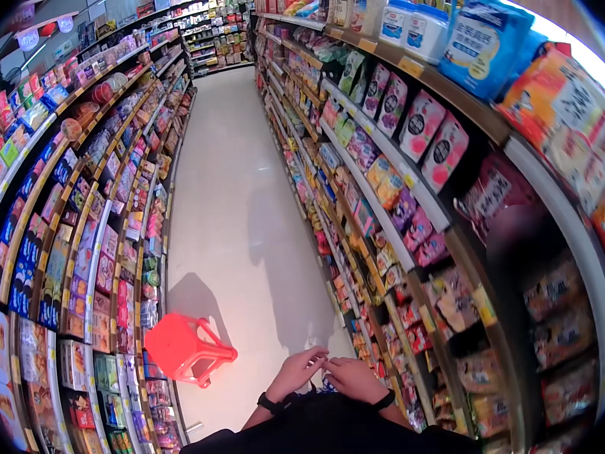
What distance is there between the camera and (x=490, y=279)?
0.46m

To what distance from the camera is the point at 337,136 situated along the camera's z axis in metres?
1.00

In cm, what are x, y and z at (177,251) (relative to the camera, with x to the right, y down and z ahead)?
(-115.9, 22.5, 192.6)

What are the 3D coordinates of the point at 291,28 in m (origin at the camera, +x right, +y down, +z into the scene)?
(-0.079, -1.568, 1.334)

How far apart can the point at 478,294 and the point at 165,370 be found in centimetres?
136.0

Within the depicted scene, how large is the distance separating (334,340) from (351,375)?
1136mm

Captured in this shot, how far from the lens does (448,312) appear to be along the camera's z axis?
0.54 metres

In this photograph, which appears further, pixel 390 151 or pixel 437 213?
pixel 390 151

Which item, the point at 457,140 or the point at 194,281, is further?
the point at 194,281

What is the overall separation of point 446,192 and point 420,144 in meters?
0.15

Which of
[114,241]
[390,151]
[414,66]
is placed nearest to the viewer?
[414,66]

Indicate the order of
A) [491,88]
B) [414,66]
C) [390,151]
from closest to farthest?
1. [491,88]
2. [414,66]
3. [390,151]

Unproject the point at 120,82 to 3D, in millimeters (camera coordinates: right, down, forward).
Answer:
(-1486, -1192, 1172)

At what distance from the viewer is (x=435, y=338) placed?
0.56 metres

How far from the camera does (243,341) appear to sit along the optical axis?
1422 millimetres

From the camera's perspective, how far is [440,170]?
487 millimetres

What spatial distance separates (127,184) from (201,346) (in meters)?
1.28

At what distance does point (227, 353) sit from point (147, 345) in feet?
1.86

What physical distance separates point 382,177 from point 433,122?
0.965 ft

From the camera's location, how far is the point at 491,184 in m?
0.40

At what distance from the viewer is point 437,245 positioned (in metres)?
0.58

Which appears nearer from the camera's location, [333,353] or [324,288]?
[333,353]

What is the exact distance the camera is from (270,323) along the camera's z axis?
1517mm
